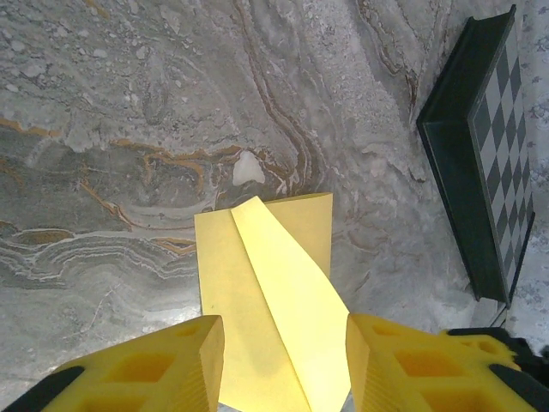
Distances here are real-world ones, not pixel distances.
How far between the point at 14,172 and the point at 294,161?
0.134 m

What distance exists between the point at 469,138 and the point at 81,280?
1.023ft

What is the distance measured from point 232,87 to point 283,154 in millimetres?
48

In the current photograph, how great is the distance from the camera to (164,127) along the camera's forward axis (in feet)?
0.468

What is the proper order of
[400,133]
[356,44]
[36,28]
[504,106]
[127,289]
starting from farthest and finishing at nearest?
[504,106] → [400,133] → [356,44] → [127,289] → [36,28]

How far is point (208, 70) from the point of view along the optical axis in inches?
6.09

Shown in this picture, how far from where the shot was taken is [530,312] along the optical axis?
649 millimetres

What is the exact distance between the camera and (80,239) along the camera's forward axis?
0.408ft

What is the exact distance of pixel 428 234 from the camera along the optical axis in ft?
1.165

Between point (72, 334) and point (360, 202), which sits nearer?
point (72, 334)

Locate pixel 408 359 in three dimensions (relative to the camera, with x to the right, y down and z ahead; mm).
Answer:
(27, 32, 70)

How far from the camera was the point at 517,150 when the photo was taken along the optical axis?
16.86 inches

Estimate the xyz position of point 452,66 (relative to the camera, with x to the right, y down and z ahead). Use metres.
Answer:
(0.176, -0.141, 0.337)

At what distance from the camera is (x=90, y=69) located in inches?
4.76

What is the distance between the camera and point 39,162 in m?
0.113

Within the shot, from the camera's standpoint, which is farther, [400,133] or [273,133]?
[400,133]

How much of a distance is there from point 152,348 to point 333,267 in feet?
0.595

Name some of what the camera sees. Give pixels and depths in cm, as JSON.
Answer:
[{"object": "plane", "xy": [266, 292], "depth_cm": 19.0}]
